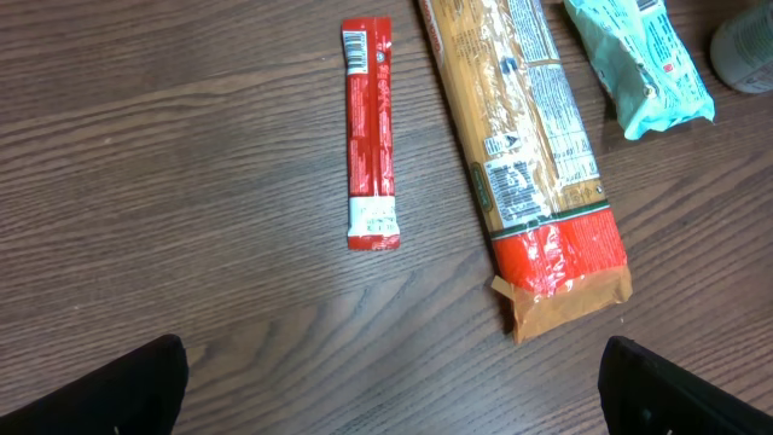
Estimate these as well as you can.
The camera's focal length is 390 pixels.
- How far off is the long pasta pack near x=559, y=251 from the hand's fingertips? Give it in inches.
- approximately 7.3 in
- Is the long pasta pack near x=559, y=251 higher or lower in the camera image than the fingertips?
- higher
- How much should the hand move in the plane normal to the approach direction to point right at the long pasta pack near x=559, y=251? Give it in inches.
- right 4.3 in, down 2.1 in
